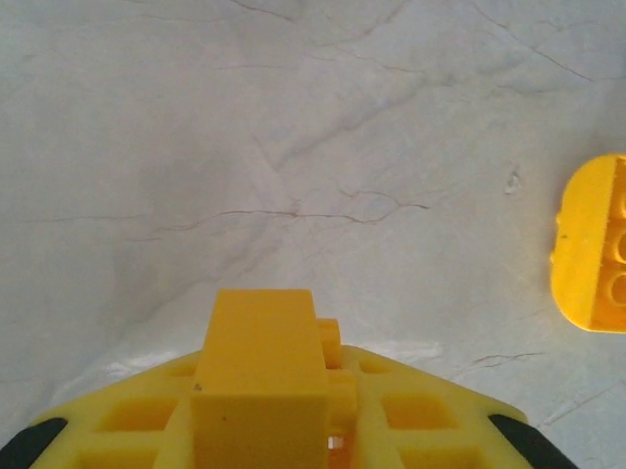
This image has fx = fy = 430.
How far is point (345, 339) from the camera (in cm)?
15.8
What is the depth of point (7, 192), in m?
0.134
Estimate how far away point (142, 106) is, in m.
0.140
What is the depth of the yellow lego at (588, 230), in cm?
15.7
